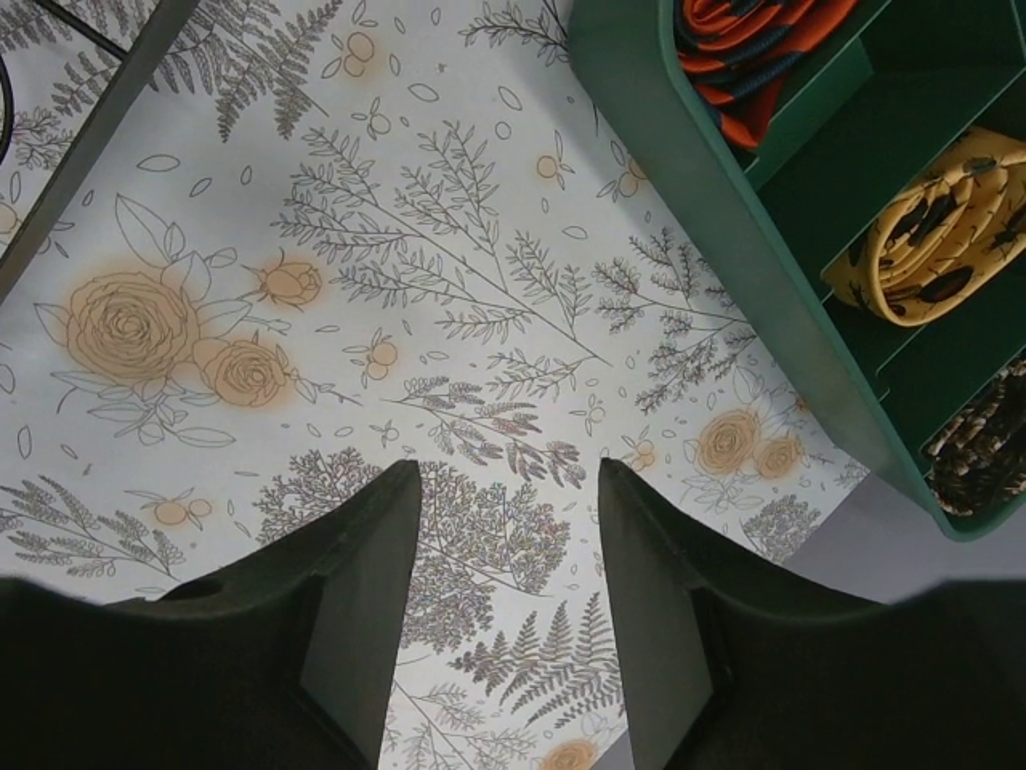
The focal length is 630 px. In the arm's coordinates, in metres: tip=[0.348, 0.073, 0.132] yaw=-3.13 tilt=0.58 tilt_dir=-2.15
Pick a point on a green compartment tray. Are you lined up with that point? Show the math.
Green compartment tray: at (914, 71)
Where the gripper would land: (410, 329)
Error right in the image: about 0.202 m
Error up in the image: about 0.097 m
Image right, in the arm's axes = (cos(yaw), sin(yaw)) = (cos(-3.13), sin(-3.13)) = (-1.000, -0.012)
Image up, in the arm's axes = (-sin(yaw), cos(yaw)) = (0.012, -1.000)
Move = error right * image right + error up * image up = 0.202 * (-1.000, -0.012) + 0.097 * (0.012, -1.000) = (-0.201, -0.099) m
Target = tip + move = (0.348, 0.073) + (-0.201, -0.099) = (0.147, -0.026) m
Distance to move = sqrt((-0.201)^2 + (-0.099)^2) = 0.224 m
Lined up (within 0.02 m)? 0.224 >= 0.02, so no
